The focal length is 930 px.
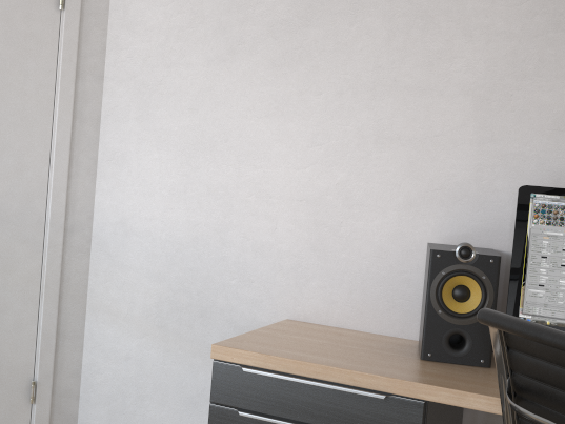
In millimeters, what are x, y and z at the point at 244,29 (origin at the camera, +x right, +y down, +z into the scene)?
(-135, -648, 3309)

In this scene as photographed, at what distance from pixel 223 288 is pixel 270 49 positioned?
2.84ft

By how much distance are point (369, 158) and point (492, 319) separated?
41.4 inches

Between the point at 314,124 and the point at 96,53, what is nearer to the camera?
the point at 314,124

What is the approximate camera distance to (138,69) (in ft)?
11.4

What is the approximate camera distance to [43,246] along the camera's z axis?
351 centimetres

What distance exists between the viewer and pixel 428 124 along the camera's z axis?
10.1ft

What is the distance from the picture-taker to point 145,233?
137 inches

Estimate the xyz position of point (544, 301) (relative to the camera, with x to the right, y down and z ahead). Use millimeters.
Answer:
(746, 255, 2783)

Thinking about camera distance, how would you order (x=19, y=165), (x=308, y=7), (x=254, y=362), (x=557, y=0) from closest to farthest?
(x=254, y=362) → (x=557, y=0) → (x=308, y=7) → (x=19, y=165)

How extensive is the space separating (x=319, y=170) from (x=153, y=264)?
739 mm

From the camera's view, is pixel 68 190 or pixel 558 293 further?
pixel 68 190

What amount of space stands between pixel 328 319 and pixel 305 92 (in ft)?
2.56

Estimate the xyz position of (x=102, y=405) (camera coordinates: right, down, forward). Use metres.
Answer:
(-0.69, 0.75, 3.57)

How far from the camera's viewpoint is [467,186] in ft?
9.97

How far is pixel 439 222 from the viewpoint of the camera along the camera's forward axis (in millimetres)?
3074

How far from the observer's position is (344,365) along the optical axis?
2621mm

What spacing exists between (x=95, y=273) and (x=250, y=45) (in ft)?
3.48

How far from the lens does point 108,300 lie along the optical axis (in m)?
3.55

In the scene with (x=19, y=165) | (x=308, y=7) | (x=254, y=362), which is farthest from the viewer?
(x=19, y=165)

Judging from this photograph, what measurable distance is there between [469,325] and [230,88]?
3.91ft

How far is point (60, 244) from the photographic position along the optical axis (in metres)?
3.51

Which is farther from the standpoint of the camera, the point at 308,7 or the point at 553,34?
the point at 308,7
